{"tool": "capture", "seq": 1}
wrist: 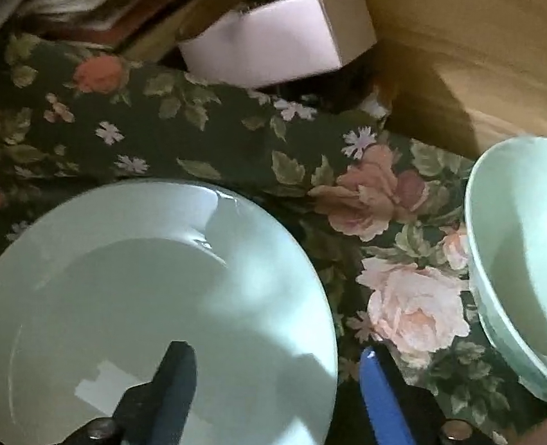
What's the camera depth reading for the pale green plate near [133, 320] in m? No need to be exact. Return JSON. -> {"result_m": 0.17}
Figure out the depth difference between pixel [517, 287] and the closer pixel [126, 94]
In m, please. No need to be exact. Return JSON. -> {"result_m": 0.03}
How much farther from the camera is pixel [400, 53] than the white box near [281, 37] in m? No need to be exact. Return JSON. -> {"result_m": 0.05}
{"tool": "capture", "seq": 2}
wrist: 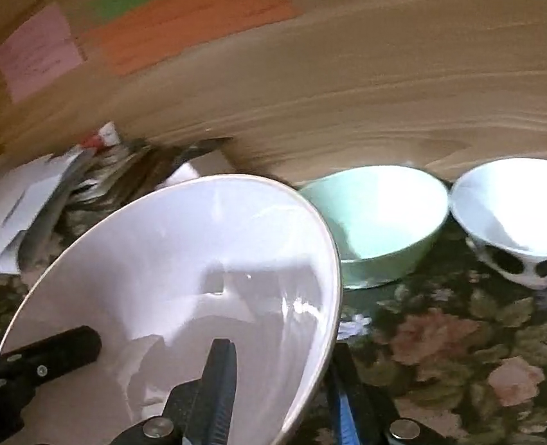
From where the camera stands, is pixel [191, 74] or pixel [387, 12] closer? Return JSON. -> {"result": "pixel [387, 12]"}
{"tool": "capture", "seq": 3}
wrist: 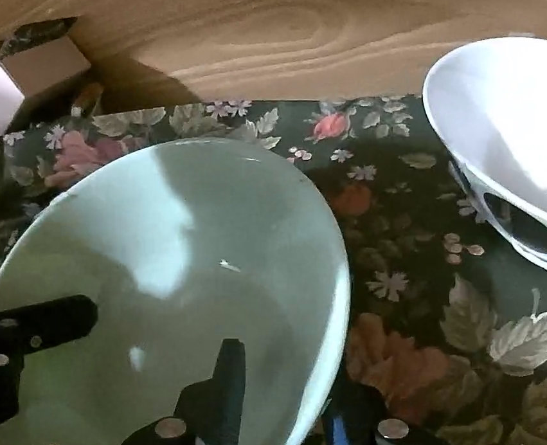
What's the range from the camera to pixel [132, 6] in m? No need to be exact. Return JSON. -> {"result_m": 0.21}
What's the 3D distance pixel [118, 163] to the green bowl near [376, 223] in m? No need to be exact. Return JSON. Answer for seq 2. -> {"result_m": 0.26}
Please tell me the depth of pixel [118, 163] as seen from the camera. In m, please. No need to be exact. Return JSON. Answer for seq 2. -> {"result_m": 0.38}
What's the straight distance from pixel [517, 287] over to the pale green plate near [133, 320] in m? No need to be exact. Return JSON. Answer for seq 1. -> {"result_m": 0.19}
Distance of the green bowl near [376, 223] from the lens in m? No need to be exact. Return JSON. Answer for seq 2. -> {"result_m": 0.37}
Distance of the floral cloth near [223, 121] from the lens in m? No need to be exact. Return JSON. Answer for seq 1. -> {"result_m": 0.15}
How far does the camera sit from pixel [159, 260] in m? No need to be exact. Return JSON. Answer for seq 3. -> {"result_m": 0.18}
